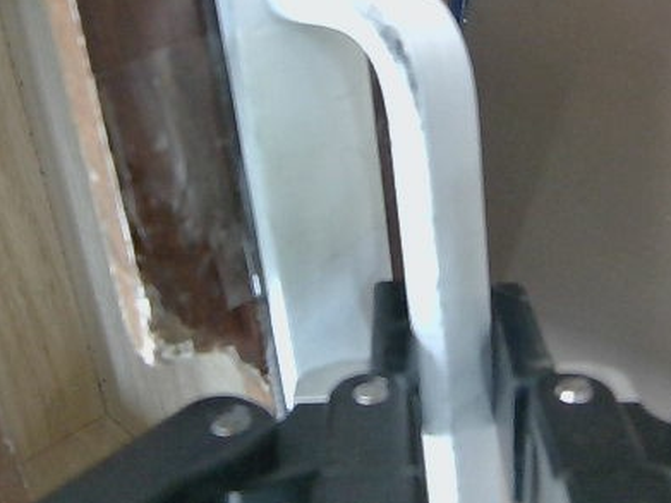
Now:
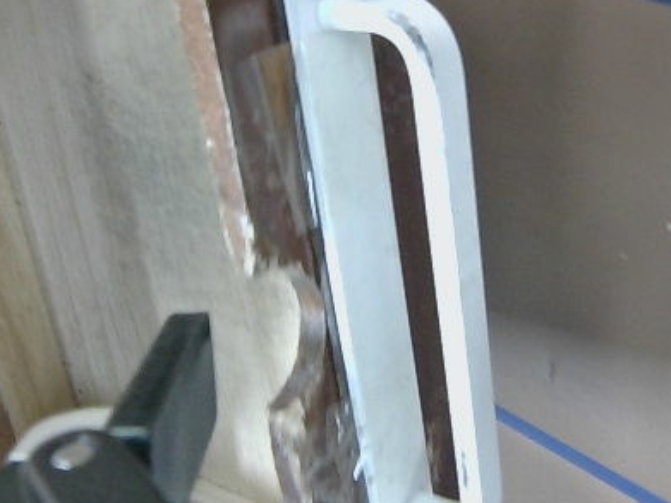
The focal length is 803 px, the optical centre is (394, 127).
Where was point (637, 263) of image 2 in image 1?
out of view
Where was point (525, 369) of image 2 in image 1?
hidden
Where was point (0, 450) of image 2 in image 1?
[6, 498]
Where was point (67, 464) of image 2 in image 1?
on the gripper
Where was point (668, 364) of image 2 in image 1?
out of view
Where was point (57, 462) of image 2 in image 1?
on the gripper
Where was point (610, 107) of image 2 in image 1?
out of view
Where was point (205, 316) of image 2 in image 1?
on the gripper
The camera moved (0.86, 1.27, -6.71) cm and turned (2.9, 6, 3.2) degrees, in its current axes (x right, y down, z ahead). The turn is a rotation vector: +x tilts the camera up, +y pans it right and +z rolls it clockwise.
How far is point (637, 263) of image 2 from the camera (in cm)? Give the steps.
In image 1: out of view, so can't triangulate
Depth by eye ~ 33.8 cm
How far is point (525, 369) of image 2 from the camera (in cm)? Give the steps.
In image 1: hidden, so can't triangulate
Depth by eye ~ 39.5 cm
